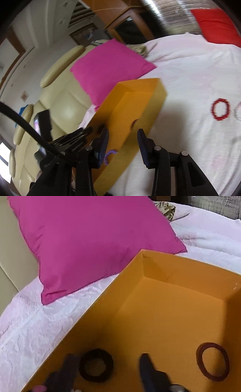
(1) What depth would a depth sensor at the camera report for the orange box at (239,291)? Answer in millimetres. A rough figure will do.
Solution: 223 millimeters.
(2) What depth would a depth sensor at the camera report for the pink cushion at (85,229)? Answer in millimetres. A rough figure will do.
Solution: 292 millimeters.
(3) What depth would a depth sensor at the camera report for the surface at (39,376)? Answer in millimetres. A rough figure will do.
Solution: 140 millimeters.
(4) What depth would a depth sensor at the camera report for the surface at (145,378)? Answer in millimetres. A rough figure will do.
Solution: 89 millimeters.
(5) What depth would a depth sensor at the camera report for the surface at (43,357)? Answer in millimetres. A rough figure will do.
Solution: 217 millimeters.
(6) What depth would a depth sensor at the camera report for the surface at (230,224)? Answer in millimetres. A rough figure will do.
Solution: 485 millimeters.
